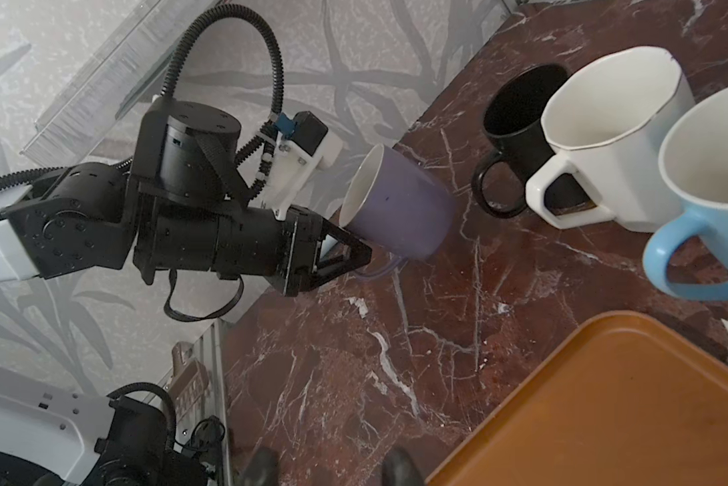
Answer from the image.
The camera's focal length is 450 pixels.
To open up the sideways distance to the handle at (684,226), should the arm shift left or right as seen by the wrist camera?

left

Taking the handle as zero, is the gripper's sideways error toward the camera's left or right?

left

